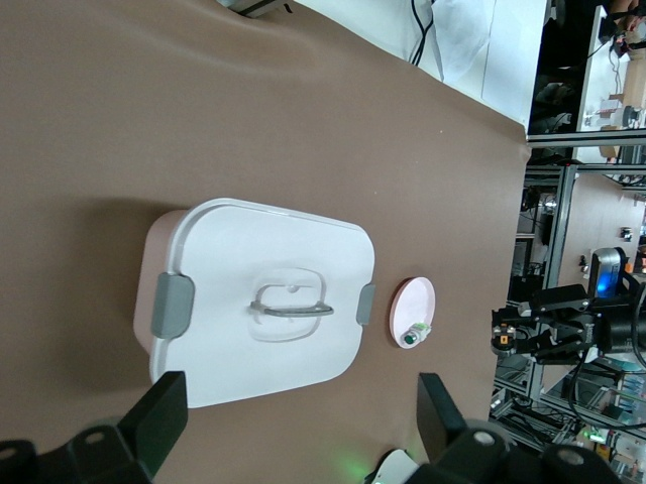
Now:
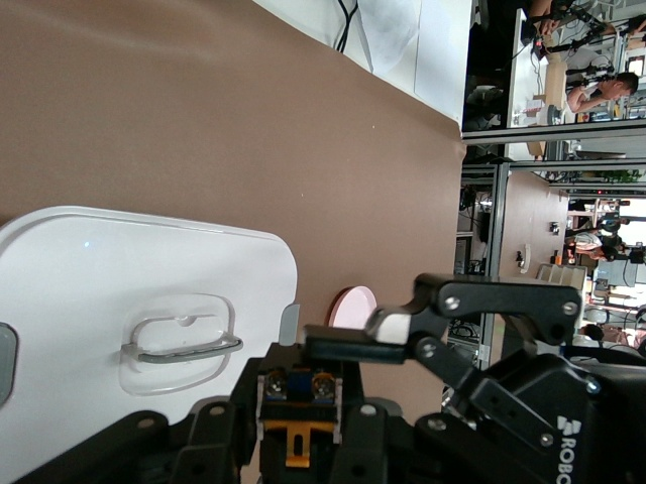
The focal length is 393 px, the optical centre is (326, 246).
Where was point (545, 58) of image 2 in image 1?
[626, 55]
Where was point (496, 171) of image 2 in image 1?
[562, 174]
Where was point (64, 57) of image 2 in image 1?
[208, 84]
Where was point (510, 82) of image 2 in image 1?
[583, 81]
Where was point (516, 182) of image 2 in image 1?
[584, 184]
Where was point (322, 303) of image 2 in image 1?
[389, 287]
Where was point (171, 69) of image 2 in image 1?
[279, 88]
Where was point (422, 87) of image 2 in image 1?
[490, 92]
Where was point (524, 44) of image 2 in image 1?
[602, 42]
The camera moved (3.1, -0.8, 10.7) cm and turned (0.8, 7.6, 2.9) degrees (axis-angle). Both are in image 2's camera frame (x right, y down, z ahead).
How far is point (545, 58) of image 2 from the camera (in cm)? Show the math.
Match in image 1: (626, 55)
Lens distortion: small
With the camera's turn undone = (626, 55) rotated by (-0.8, -7.6, -2.9) degrees = (540, 65)
Disparity in y = 65 − 58 = 7 px, too small to triangulate
Depth by eye ≈ 211.6 cm
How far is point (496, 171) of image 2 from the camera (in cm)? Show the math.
Match in image 1: (562, 174)
Lens distortion: small
With the camera's turn undone = (562, 174) rotated by (-0.8, -7.6, -2.9) degrees = (492, 174)
Disparity in x = 492 − 496 = -4 px, too small to triangulate
Depth by eye ≈ 191.5 cm
